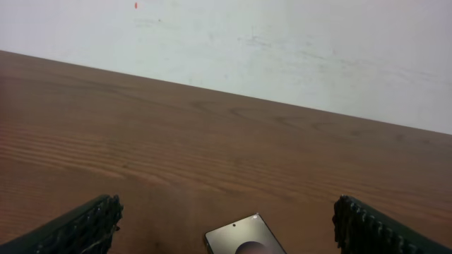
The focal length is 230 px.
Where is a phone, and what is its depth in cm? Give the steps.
Location: (245, 237)
Edges: (205, 233), (272, 233)
Size in the image = 272 - 205 = 67 px
Physical size ≈ 7.9 cm
Depth = focal length × physical size / size in the image = 230 × 7.9 / 67 = 27.1 cm
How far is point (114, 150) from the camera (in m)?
0.353
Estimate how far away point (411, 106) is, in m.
0.663
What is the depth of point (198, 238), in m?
0.261
